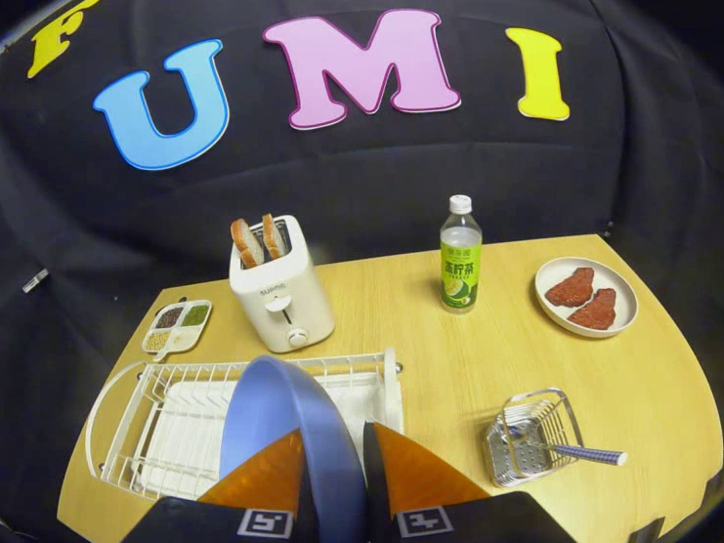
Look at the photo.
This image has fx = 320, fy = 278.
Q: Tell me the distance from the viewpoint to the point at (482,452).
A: ~30.8 centimeters.
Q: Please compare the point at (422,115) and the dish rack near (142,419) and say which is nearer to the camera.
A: The dish rack near (142,419).
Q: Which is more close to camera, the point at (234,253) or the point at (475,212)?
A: The point at (234,253).
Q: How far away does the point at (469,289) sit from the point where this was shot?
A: ~48.1 centimeters.
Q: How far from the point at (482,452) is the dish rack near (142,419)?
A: ~52.5 centimeters.
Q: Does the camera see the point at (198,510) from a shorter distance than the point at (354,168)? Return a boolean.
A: True
